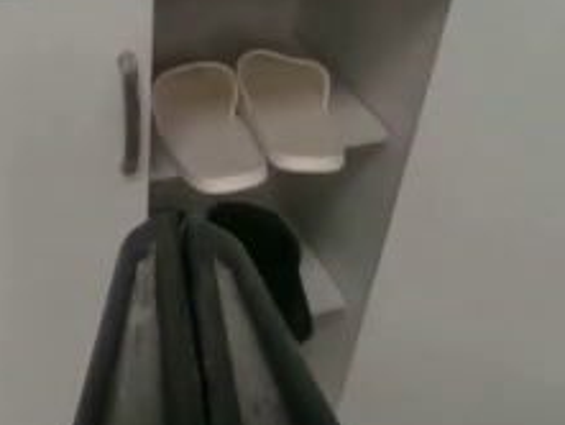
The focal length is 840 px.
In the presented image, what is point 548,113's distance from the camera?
0.616m

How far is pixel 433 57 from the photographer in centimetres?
64.0

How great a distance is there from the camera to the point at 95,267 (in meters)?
0.581

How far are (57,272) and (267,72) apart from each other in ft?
0.818

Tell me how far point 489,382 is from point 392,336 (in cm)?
8.8

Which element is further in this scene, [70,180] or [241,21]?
[241,21]

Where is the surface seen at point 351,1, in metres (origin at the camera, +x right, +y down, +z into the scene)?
(0.052, -0.173, 0.739)

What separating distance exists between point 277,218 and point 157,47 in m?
0.209

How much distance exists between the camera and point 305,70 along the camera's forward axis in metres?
0.716

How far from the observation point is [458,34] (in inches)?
23.75

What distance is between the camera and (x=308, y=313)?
2.657ft

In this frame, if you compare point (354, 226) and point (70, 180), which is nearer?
point (70, 180)

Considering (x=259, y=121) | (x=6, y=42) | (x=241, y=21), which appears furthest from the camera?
(x=241, y=21)

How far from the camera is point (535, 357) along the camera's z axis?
0.732 m

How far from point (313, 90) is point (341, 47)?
3.06 inches

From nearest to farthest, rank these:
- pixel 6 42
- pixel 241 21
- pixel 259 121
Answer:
pixel 6 42 < pixel 259 121 < pixel 241 21

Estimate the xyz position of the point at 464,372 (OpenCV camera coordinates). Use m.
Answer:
(0.152, 0.139, 0.768)

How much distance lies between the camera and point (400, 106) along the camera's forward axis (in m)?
0.692

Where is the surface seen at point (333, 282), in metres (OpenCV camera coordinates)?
(0.046, 0.069, 0.849)

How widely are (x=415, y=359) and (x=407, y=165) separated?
18.5 cm

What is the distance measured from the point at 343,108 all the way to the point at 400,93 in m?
0.067

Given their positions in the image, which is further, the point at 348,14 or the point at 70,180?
the point at 348,14

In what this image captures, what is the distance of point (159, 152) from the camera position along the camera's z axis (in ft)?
2.166
